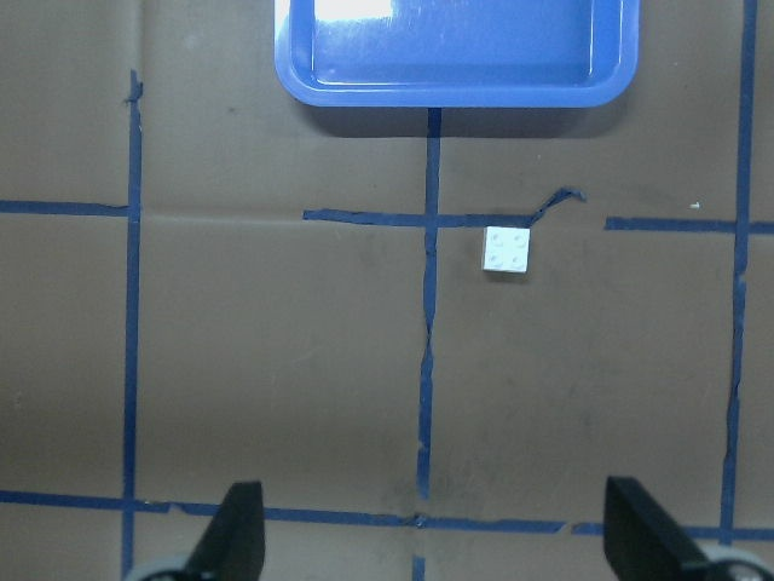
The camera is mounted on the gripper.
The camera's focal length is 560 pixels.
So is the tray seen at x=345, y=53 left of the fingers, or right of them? Left.
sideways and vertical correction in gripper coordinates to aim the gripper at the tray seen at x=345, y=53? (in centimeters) Left 5 centimeters and up 21 centimeters.
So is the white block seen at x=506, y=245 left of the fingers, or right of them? Right.
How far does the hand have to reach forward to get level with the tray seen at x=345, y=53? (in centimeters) 30 centimeters.
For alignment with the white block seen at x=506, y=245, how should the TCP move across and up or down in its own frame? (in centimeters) Right 7 centimeters and up 7 centimeters.
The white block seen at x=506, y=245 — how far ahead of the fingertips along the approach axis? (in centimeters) 27 centimeters.
